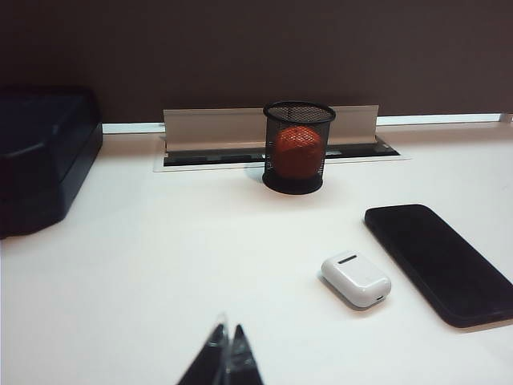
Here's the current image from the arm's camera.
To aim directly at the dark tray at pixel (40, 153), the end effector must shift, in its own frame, down.
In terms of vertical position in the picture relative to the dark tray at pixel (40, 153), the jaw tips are further down.
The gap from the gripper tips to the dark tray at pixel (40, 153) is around 340 millimeters.
